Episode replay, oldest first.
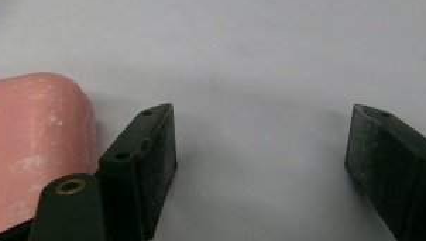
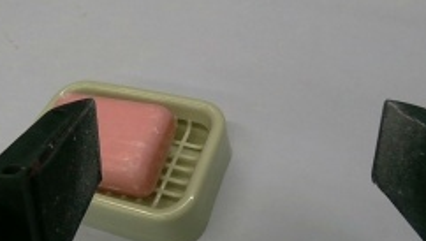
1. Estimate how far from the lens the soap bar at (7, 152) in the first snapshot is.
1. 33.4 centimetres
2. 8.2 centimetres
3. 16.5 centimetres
2
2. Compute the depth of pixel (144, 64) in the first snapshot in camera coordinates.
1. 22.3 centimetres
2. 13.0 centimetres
2
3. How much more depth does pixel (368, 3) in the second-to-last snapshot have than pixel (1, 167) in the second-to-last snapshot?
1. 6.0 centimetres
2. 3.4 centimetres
1
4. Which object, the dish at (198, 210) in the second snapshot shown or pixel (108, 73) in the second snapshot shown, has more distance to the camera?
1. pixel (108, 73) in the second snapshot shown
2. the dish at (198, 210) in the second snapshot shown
1
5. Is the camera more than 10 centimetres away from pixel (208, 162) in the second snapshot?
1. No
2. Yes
2
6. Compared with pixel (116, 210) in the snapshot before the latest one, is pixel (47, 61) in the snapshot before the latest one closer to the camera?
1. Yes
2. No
2
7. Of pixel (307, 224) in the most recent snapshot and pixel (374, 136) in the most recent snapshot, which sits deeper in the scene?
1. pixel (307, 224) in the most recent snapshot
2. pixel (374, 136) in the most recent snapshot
2
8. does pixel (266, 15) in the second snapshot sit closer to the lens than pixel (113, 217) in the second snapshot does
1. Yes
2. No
2
